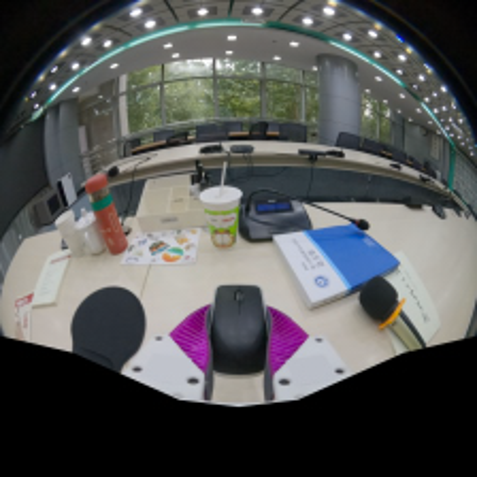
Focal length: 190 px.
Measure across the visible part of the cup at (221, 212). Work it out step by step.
Real span ≈ 13.9 cm
Edges: (221, 188), (221, 248)
Span in the image = 248 - 188 = 60 px
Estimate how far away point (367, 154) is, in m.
2.109
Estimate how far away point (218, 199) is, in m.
0.377
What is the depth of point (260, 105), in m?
4.178
